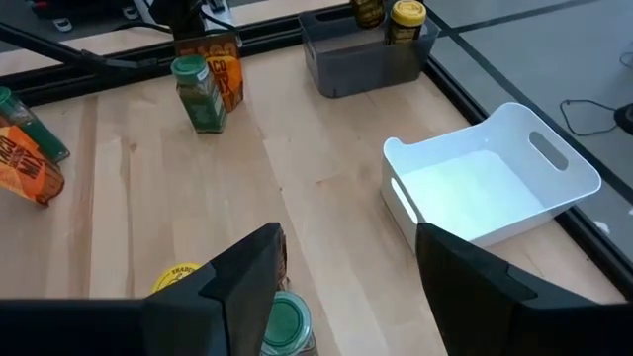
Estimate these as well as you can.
**Question:** How close are the fingertips to the white tray located at (569, 178), distance-wise (inches)?
**Answer:** About 14.1 inches straight-line.

**Question:** How far is the green-lidded jar located at (285, 321) from my fingertips (inches)?
**Answer:** Something like 5.9 inches.

